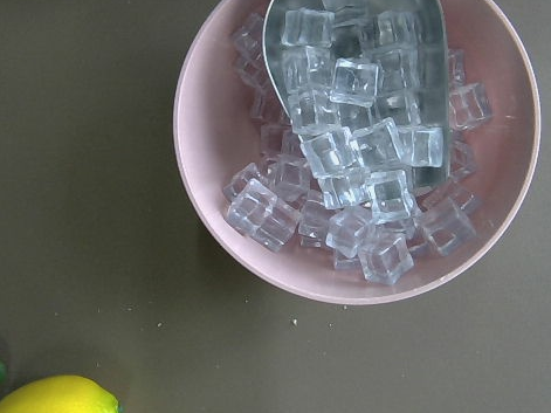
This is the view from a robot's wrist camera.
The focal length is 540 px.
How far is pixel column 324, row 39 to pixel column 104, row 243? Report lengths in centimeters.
22.0 cm

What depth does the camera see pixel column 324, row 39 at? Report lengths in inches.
12.1 in

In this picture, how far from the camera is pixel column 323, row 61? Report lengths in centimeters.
30.6 cm

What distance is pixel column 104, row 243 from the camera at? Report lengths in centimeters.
40.3 cm

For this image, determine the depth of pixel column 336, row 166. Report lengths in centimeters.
30.6 cm

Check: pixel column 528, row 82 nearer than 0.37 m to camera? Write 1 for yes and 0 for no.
1

